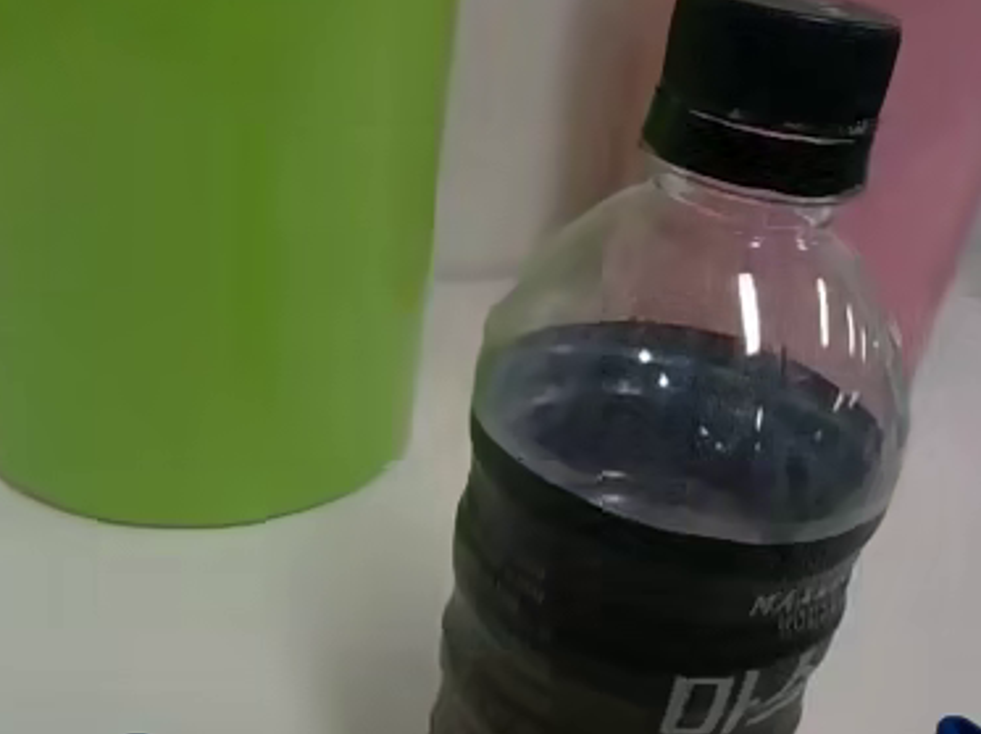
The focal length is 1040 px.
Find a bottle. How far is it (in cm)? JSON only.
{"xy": [664, 527], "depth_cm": 14.1}
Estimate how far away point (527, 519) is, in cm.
14.9
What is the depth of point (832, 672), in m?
0.30
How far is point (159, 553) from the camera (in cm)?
30.7
